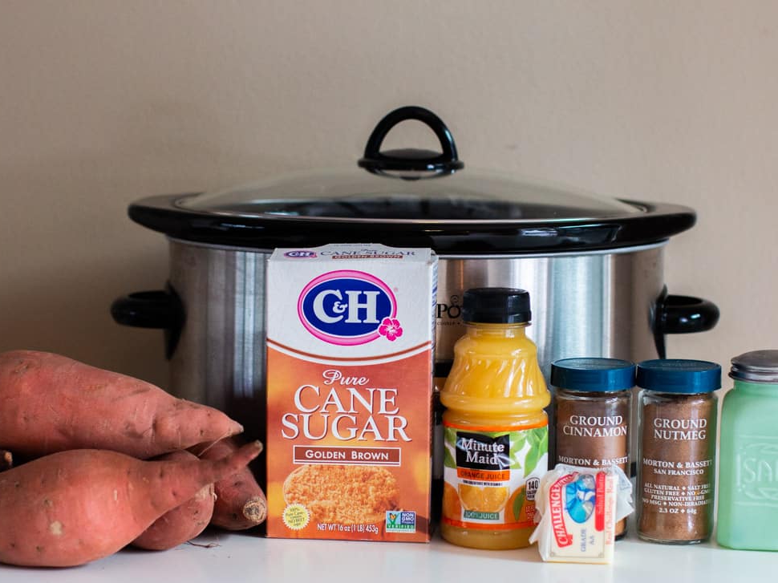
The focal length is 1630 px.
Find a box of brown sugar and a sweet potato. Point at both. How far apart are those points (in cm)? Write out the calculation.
Box of brown sugar: at (349, 391), depth ≈ 98.4 cm
Sweet potato: at (79, 408), depth ≈ 97.0 cm
Difference across the image ≈ 16.0 cm
Depth difference = 98.4 − 97.0 = 1.4 cm
Distance = √(difference across the image² + depth difference²) = √(16.0² + 1.4²) = 16.1 cm
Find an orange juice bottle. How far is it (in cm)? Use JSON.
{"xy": [493, 424], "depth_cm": 96.9}
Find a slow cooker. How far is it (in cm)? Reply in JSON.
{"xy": [410, 208], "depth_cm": 107.1}
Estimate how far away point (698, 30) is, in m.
1.269
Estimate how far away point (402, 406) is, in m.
0.984
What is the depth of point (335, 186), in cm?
111.4
